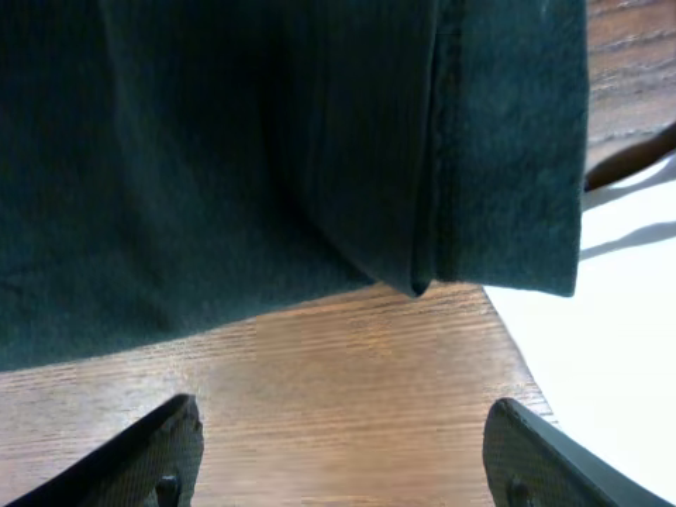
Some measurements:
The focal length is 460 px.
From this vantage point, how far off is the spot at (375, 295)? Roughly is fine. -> 12 centimeters
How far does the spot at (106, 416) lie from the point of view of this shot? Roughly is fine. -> 16 centimeters
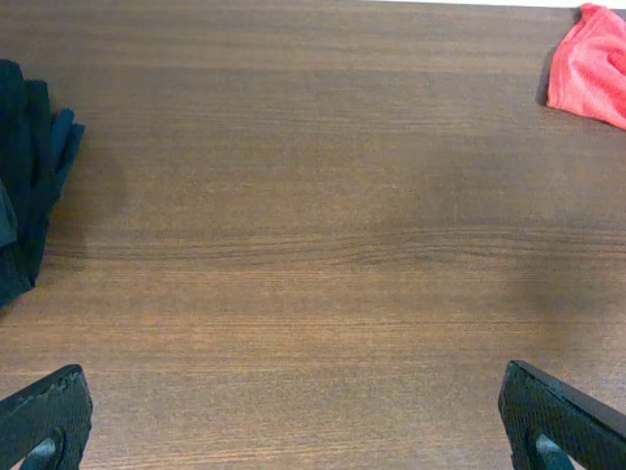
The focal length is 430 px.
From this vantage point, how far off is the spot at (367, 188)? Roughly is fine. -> 47 centimeters
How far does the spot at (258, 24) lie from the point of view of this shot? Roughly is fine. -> 58 centimeters
